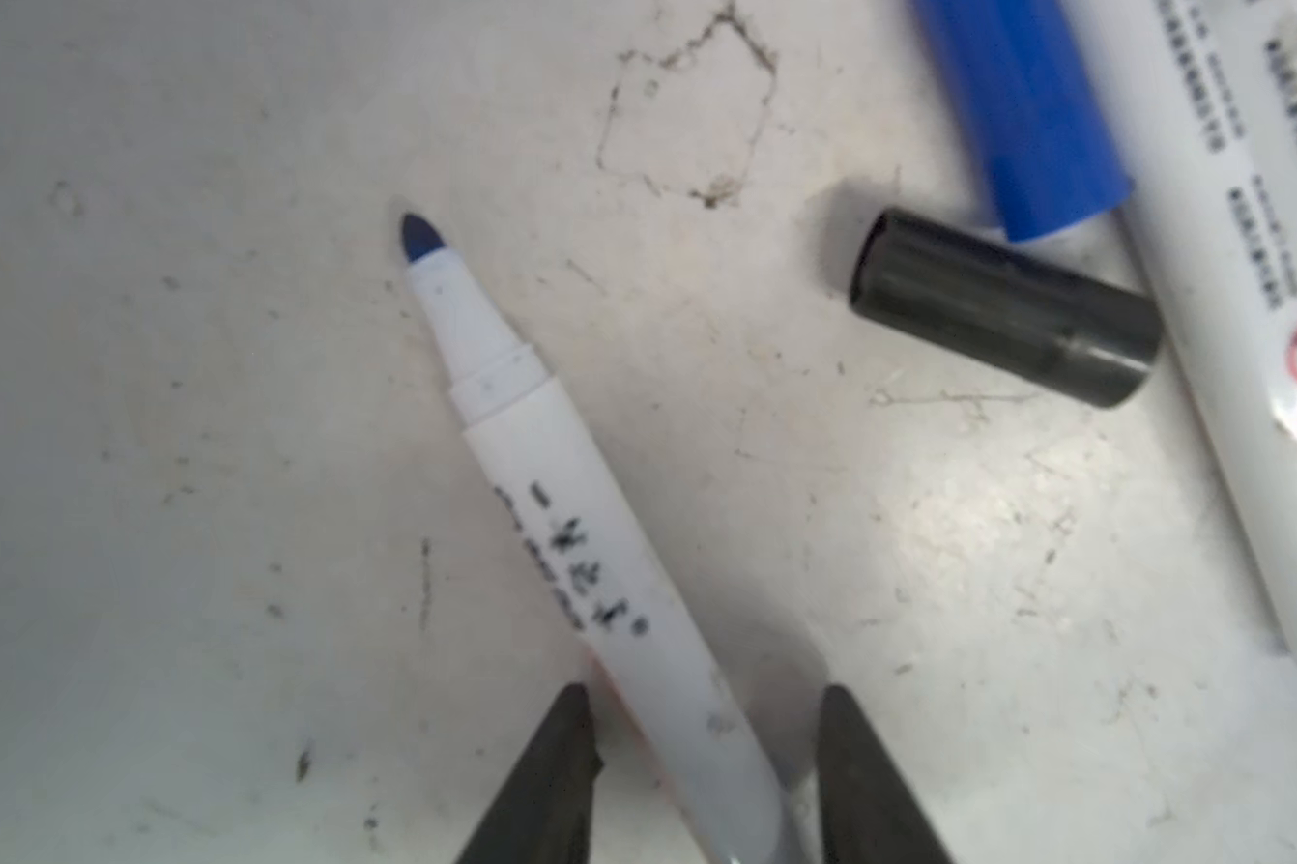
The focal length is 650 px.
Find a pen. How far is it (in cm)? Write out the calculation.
Position in the image: (525, 429)
Opposite edges: (560, 606), (654, 553)
Apparent span = √((654 - 560)² + (606 - 553)²) = 108 px
Real span ≈ 1.4 cm
Distance = focal length · real span / apparent span = 650 · 1.4 / 108 = 8.4 cm
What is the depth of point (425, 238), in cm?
8.6
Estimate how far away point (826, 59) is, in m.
0.08
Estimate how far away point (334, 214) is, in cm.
8.6
